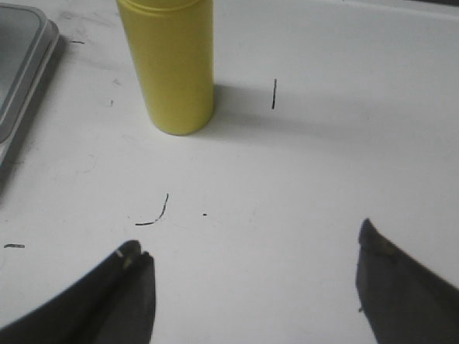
Along the image's horizontal axis, which side of the bottle near (166, 18) do the jaws fall on? -> right
Looking at this image, is the bottle near (166, 18) placed to the right or the left of the scale near (28, 34)? -> right
Destination is the bottle near (166, 18). Moving the scale near (28, 34) there: closer to the camera or farther from the camera? -> closer
